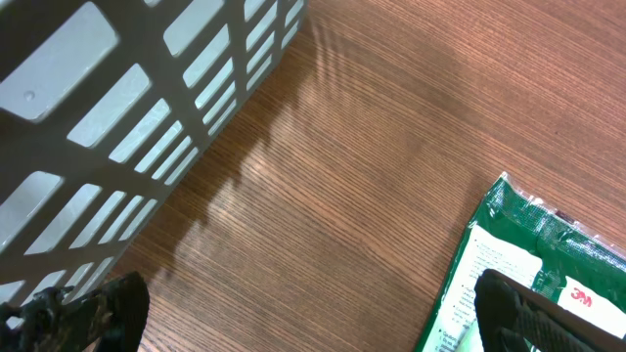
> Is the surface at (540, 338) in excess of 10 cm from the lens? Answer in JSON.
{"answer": false}
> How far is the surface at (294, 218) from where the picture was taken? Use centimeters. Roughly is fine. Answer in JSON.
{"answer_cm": 23}
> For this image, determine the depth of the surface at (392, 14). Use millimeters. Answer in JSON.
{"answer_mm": 272}
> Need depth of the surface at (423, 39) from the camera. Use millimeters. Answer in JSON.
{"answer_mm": 269}
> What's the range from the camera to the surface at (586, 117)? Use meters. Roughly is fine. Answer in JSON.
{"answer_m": 0.27}
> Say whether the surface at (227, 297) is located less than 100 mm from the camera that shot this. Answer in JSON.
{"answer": false}
